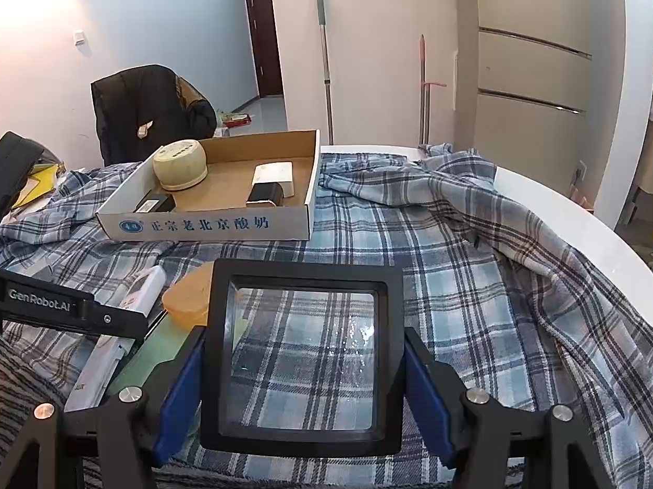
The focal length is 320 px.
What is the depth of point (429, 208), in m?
0.298
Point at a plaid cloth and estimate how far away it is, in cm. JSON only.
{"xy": [505, 303], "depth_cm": 20.5}
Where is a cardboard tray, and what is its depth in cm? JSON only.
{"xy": [210, 211], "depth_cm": 28.1}
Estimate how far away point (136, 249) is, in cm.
29.0
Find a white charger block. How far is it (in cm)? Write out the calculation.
Position in the image: (280, 171)
Endpoints: (252, 182), (292, 179)
Size in the image = sqrt((292 - 252)^2 + (182 - 179)^2) = 40 px
Physical size ≈ 4.4 cm
Distance = focal length * physical size / size in the image = 320 * 4.4 / 40 = 35.2 cm
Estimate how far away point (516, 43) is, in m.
0.783
